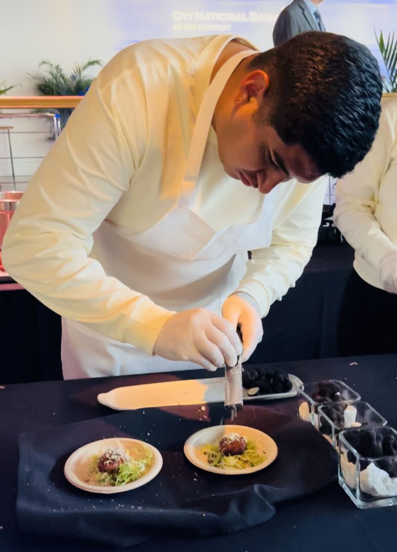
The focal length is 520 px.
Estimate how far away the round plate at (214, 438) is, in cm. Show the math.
Edge pixels: (183, 449), (277, 449)
True size ≈ 16.5 cm
Apparent size = 277 − 183 = 94 px
Depth = focal length × true size / apparent size = 520 × 16.5 / 94 = 91.3 cm
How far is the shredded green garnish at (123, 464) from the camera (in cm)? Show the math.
Edge pixels: (88, 466), (151, 466)
True size ≈ 9.8 cm
Apparent size = 151 − 88 = 63 px
Depth = focal length × true size / apparent size = 520 × 9.8 / 63 = 80.9 cm
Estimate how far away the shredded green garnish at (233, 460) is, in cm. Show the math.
Edge pixels: (205, 459), (263, 453)
True size ≈ 9.8 cm
Apparent size = √((263 − 205)² + (459 − 453)²) = 58 px
Depth = focal length × true size / apparent size = 520 × 9.8 / 58 = 87.9 cm
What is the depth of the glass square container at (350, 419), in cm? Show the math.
Edge pixels: (319, 432), (370, 405)
True size ≈ 10.4 cm
Apparent size = √((370 − 319)² + (432 − 405)²) = 58 px
Depth = focal length × true size / apparent size = 520 × 10.4 / 58 = 93.2 cm
